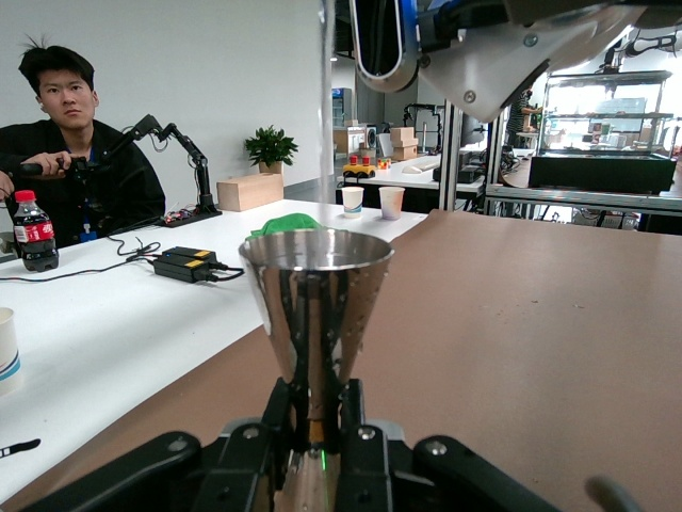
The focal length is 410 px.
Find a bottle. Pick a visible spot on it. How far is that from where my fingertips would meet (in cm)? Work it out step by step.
Where the fingertips would meet: at (318, 416), depth ≈ 16.4 cm
Bottle: at (34, 234), depth ≈ 80.3 cm
Ahead = object depth - fingertip depth = 80.3 - 16.4 = 63.9 cm
Right of the fingertips ≈ -59.7 cm
Down from the fingertips ≈ -11.4 cm
Total distance = √(ahead² + right² + down²) = √(63.9² + (-59.7)² + (-11.4)²) = 88.2 cm
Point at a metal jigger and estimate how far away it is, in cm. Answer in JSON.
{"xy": [315, 280], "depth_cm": 10.7}
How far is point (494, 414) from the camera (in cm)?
40.8
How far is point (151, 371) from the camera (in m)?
0.492
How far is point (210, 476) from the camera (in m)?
0.093
